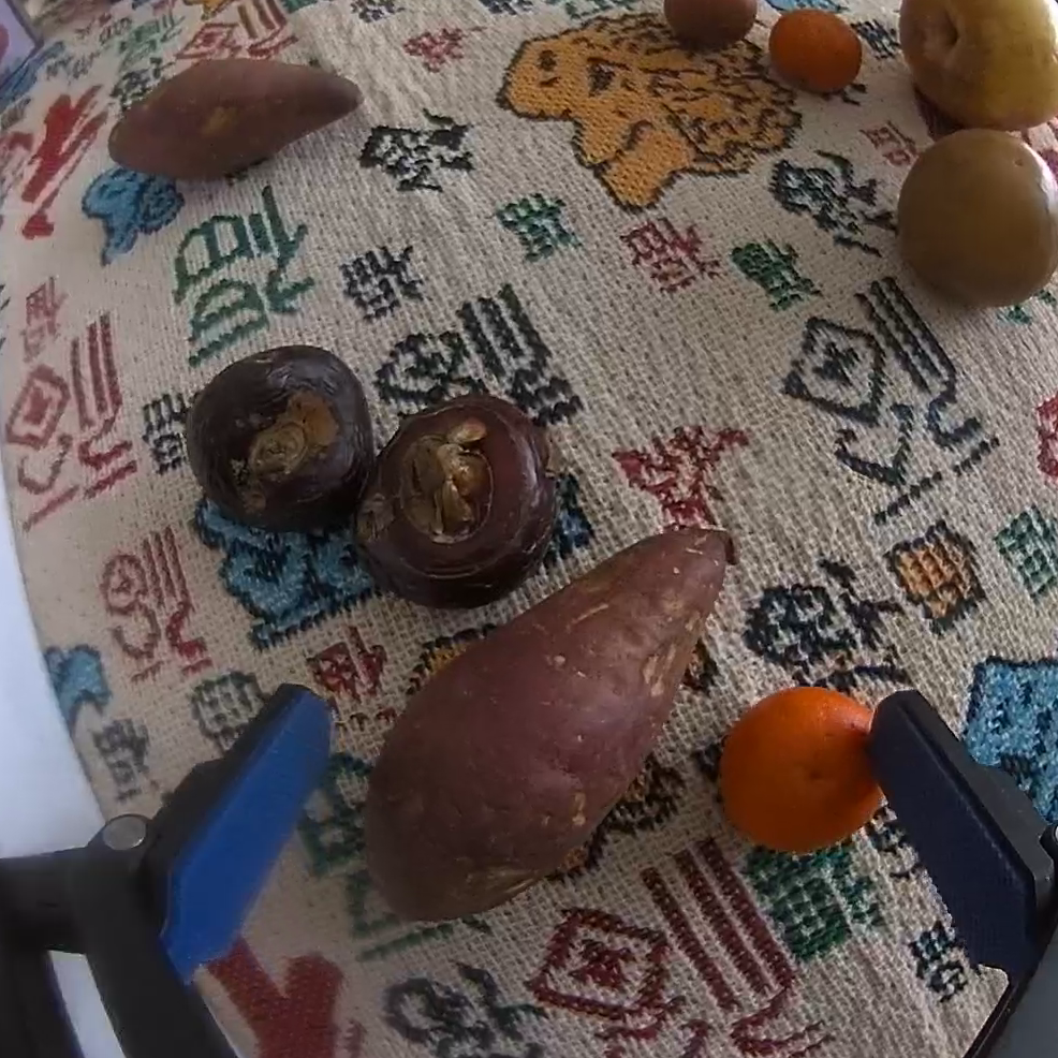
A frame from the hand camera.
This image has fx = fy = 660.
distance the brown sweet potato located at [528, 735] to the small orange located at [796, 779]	50 mm.
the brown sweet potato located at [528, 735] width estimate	35 mm.
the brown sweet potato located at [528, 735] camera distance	98 mm.
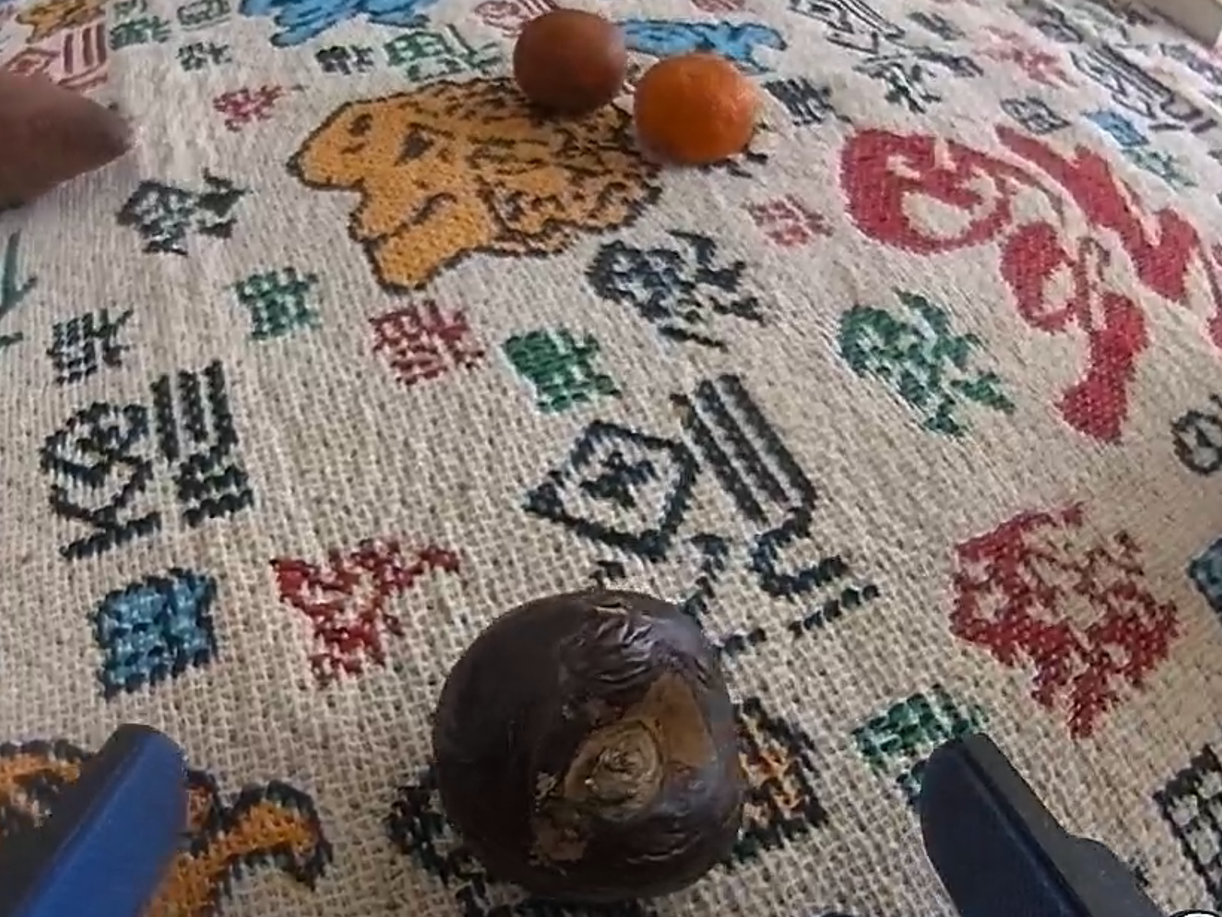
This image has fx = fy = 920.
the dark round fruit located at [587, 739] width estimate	38 mm.
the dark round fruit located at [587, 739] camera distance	103 mm.
